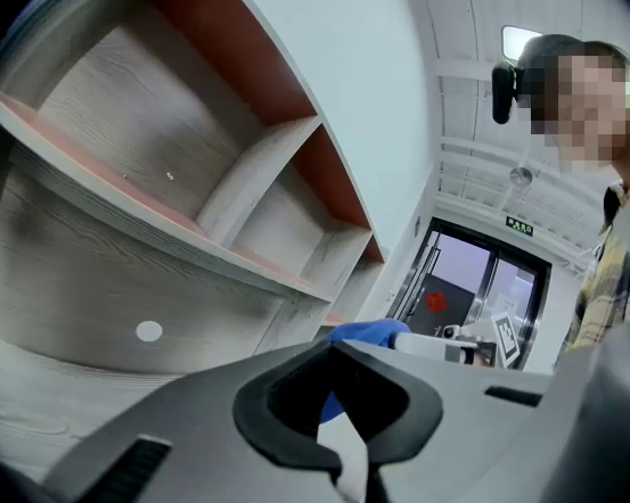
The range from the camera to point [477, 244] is 192.6 centimeters.
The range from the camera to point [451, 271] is 209.7 centimeters.
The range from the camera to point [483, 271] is 182.0 centimeters.
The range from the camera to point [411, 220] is 143.2 centimeters.
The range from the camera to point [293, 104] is 19.7 centimeters.
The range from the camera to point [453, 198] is 176.6 centimeters.
